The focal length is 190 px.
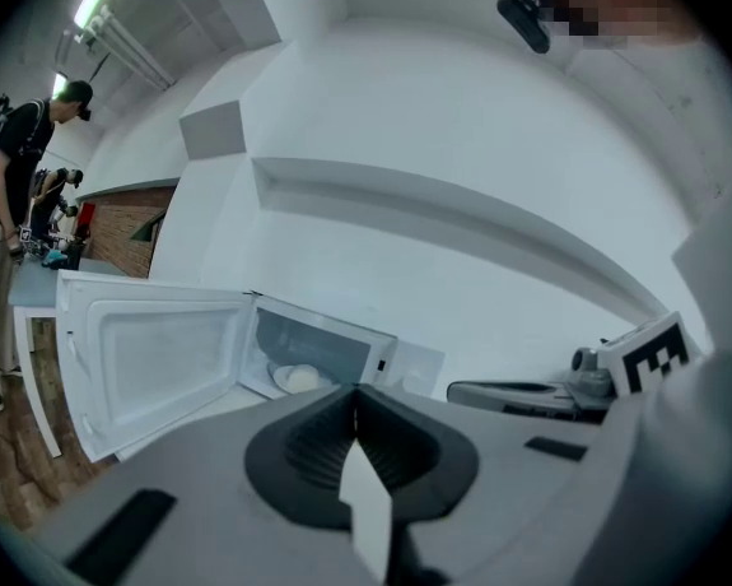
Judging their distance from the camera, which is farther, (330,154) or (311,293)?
(311,293)

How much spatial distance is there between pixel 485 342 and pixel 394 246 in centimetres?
47.4

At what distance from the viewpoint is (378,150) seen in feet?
1.698

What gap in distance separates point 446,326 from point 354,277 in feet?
1.191

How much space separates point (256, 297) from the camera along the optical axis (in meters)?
0.395

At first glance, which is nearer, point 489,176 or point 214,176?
point 489,176

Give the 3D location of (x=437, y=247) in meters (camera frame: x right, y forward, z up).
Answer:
(0.251, 0.644, 0.158)

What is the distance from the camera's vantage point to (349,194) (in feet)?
2.239

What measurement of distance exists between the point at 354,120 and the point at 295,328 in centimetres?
76.2

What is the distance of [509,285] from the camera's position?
2.014 feet

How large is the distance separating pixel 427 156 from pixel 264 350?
0.758m

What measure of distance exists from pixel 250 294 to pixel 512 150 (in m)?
0.898

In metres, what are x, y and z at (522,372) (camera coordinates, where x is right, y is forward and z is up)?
(0.603, 0.596, -0.307)

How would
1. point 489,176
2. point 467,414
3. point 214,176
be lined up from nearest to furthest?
point 467,414
point 489,176
point 214,176

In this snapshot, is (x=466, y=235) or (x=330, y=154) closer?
(x=330, y=154)

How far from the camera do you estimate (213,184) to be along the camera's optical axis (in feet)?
1.839

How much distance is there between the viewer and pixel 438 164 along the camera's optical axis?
1.631ft

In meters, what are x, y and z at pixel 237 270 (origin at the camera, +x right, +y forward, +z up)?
(-0.532, 0.701, 0.091)

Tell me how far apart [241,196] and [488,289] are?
97.9cm

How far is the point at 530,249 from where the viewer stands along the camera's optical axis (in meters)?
0.608

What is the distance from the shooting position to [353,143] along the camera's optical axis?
527 millimetres

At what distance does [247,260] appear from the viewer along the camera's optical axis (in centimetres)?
71.8

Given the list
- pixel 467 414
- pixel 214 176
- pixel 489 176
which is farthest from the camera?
pixel 214 176
